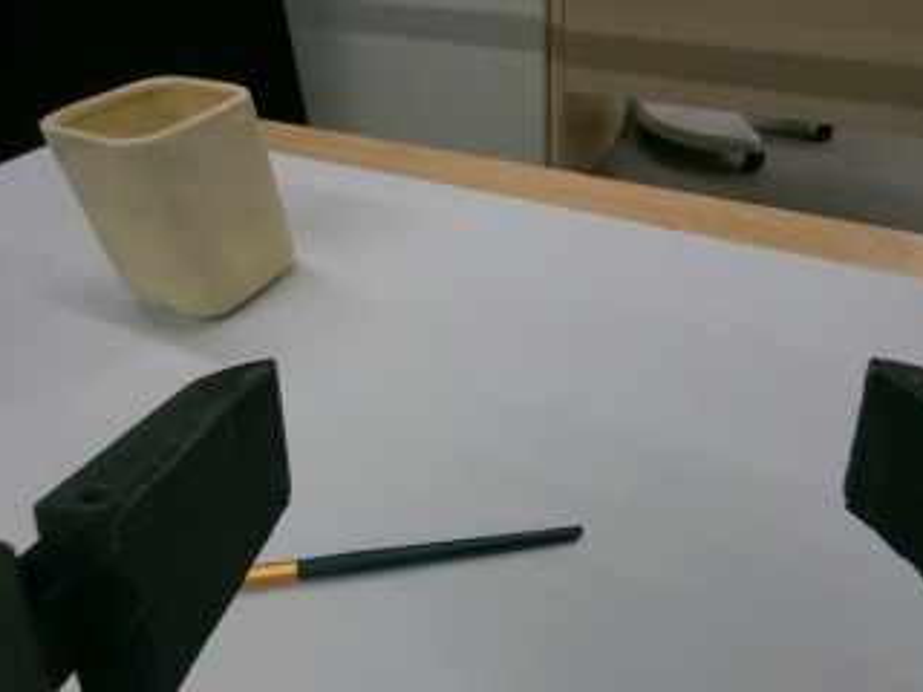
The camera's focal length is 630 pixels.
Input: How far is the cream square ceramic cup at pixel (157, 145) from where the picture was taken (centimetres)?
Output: About 28.7cm.
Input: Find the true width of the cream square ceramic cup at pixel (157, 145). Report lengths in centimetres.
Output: About 10.0cm.
